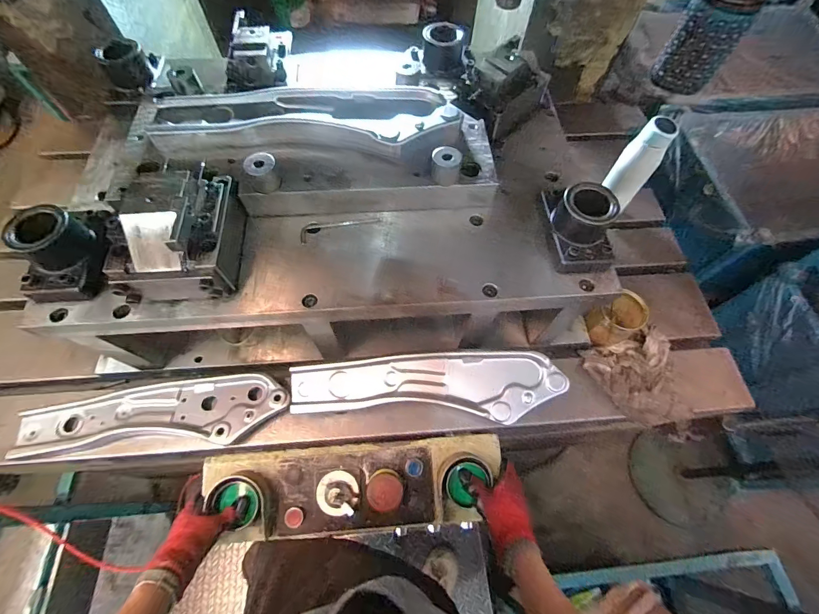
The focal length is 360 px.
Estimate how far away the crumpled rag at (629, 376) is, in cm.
66.3
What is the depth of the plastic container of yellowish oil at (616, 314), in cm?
67.3
